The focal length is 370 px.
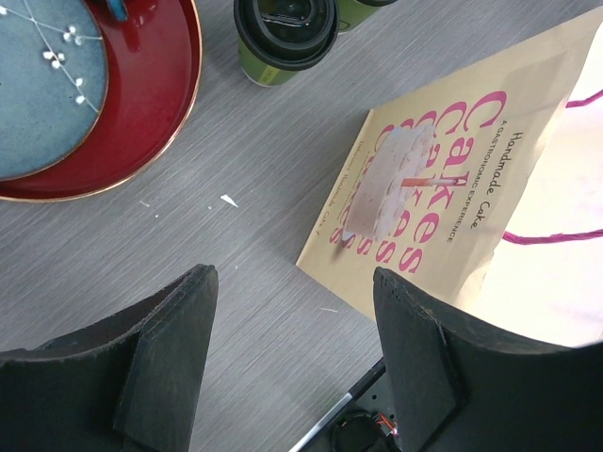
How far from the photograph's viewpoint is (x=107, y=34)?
363mm

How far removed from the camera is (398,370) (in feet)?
0.37

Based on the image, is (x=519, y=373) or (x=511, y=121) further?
(x=511, y=121)

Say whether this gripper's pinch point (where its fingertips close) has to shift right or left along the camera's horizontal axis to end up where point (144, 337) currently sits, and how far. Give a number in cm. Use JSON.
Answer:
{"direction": "left", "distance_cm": 3.1}

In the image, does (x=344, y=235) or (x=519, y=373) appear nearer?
(x=519, y=373)

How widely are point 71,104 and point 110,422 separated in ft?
1.21

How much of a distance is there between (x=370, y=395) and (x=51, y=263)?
39.9 centimetres

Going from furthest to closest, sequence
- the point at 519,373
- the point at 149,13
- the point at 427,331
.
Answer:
the point at 149,13 → the point at 427,331 → the point at 519,373

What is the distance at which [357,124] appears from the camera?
0.44 m

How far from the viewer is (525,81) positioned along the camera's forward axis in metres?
0.22

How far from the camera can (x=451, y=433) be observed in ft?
0.25

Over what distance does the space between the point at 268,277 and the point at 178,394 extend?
328mm

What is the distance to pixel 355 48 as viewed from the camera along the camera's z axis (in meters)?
0.43

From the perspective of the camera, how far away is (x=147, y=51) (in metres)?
0.37

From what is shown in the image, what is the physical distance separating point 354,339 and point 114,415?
1.395ft

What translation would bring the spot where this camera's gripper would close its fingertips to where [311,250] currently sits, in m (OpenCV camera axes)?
(0.014, 0.007, 0.270)

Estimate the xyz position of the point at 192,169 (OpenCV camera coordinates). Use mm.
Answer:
(-118, -63, 399)

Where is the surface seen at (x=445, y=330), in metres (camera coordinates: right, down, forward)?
(0.032, 0.023, 0.081)

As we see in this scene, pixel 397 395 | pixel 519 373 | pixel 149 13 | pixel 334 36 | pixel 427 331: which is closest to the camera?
pixel 519 373

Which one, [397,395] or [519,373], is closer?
[519,373]

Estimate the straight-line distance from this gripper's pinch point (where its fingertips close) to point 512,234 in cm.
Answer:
11.3

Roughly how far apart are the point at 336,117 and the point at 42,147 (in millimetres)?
302

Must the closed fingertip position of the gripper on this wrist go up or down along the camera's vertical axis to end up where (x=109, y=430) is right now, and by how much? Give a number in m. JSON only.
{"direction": "down", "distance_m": 0.019}

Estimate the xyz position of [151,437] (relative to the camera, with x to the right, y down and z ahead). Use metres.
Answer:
(-0.035, 0.048, 0.084)

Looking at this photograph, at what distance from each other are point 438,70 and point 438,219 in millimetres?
314

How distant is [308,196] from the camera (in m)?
0.43

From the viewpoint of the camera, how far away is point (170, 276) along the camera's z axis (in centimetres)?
40.2
